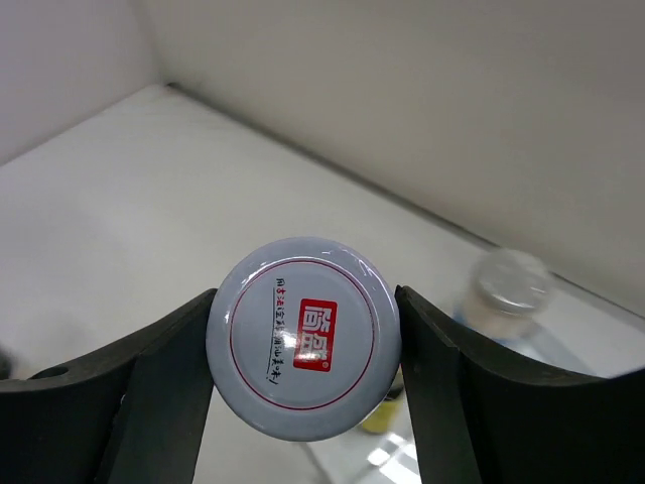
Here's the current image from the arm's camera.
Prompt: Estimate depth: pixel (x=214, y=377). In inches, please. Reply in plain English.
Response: Its depth is about 4.6 inches.

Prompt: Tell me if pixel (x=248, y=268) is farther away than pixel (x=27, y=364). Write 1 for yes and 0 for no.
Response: 0

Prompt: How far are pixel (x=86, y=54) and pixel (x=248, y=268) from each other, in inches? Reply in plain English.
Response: Just about 28.9 inches.

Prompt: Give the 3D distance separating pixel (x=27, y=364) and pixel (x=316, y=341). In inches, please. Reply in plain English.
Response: ~18.0 inches

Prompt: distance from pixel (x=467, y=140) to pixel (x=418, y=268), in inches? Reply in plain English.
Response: It's about 6.4 inches.

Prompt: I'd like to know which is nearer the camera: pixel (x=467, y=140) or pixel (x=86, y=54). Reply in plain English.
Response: Closer: pixel (x=467, y=140)

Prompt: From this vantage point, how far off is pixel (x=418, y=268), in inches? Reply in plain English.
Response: The camera is 19.6 inches from pixel (x=418, y=268).

